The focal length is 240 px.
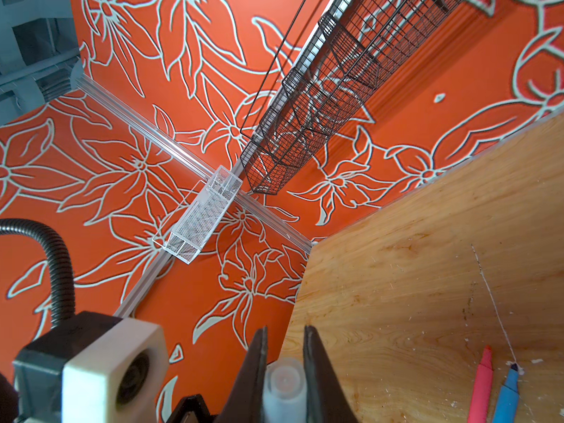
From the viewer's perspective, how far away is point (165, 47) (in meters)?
0.588

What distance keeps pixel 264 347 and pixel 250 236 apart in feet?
2.593

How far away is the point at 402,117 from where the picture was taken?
50.7 centimetres

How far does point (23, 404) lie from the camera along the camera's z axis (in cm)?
9.7

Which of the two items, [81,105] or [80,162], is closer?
[80,162]

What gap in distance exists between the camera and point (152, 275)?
650 mm

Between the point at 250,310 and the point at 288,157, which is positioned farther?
the point at 250,310

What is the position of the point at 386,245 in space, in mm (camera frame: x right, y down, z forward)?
(249, 76, 561)

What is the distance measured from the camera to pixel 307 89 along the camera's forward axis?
0.529 m

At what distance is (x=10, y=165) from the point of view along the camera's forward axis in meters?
0.605

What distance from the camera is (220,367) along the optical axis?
66.1 centimetres

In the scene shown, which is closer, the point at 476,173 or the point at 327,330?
the point at 476,173

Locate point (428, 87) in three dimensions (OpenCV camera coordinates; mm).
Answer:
(287, -228, 453)

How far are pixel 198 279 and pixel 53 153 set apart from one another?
1.689 feet

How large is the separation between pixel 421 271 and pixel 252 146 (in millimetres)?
496

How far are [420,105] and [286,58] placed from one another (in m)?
0.296

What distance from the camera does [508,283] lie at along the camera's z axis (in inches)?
12.37
